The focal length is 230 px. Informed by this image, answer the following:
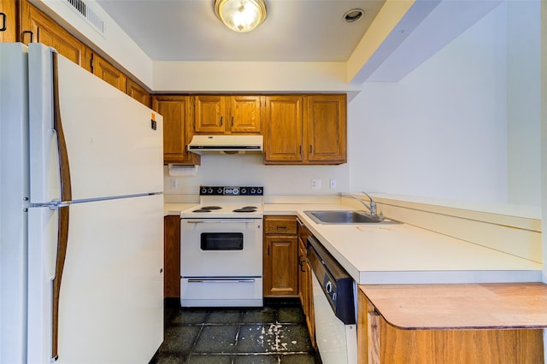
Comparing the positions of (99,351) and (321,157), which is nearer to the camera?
(99,351)

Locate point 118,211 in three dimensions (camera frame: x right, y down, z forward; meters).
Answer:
(-0.73, 0.14, 1.07)

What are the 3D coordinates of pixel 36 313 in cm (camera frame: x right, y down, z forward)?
(-76, 42, 73)

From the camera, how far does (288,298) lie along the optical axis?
2215 mm

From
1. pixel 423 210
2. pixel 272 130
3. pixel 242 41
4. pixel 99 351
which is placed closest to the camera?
pixel 99 351

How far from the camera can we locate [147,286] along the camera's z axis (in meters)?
1.36

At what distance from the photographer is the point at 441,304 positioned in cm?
61

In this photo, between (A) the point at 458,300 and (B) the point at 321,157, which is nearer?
(A) the point at 458,300

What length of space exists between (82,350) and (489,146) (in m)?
4.08

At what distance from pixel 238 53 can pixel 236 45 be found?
13 cm

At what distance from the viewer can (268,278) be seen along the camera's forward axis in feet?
7.18

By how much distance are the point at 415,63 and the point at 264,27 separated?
64.1 inches

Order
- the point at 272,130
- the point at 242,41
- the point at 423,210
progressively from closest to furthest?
the point at 423,210, the point at 242,41, the point at 272,130

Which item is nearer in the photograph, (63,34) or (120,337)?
(120,337)

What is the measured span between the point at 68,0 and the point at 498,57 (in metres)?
4.37

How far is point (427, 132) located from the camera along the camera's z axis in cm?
280

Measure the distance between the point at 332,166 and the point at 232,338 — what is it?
1.98 metres

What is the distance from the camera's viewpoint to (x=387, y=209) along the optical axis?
1746 mm

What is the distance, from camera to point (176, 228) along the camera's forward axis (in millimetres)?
2191

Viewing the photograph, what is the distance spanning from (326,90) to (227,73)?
3.45 ft

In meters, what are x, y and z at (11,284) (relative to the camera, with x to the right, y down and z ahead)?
(-0.84, 0.33, 0.73)

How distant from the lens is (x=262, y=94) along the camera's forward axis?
2.46 m

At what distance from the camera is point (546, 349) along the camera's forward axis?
63 cm
